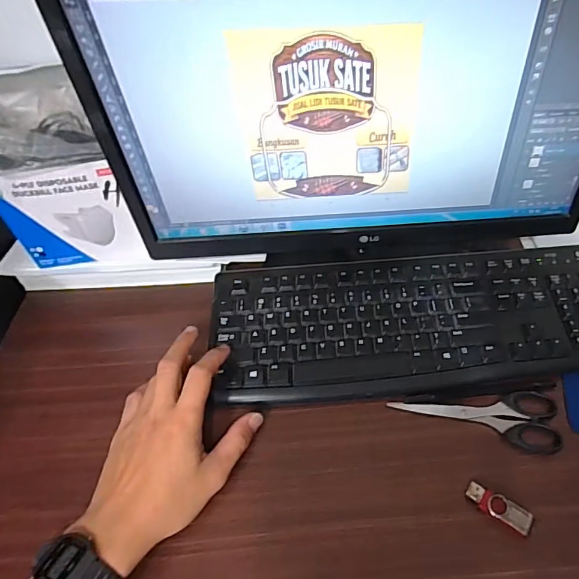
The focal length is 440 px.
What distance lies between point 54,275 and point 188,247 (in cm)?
17.4

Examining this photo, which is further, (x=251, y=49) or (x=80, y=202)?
(x=80, y=202)

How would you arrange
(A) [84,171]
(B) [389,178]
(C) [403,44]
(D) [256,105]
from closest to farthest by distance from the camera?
1. (C) [403,44]
2. (D) [256,105]
3. (B) [389,178]
4. (A) [84,171]

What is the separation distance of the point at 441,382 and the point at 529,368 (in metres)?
0.090

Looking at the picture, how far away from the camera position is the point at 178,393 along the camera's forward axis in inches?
15.56

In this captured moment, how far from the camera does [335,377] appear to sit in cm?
42.7

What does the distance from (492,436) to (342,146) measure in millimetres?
289

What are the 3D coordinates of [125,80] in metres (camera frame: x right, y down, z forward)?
(-0.116, -0.155, 0.345)

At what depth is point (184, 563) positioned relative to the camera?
35.5 centimetres

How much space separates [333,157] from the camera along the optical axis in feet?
1.246

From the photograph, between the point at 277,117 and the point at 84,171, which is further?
the point at 84,171

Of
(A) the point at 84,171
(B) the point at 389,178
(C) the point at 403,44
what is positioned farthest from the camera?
(A) the point at 84,171

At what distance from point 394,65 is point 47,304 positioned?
47.4 cm

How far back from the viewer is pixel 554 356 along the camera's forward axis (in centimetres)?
40.4

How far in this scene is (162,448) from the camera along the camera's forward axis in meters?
0.368

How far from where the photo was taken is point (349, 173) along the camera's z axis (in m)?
0.391

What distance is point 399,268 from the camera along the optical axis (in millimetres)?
479

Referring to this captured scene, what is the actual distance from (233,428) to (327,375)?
0.097 meters

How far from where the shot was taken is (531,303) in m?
0.435

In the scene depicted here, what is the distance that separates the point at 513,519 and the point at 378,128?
0.333 metres

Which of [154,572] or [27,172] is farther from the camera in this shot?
[27,172]

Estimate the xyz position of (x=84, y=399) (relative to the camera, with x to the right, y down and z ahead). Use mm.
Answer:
(-192, 106, 473)

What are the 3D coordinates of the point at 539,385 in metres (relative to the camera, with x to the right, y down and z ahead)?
(0.243, 0.092, 0.394)
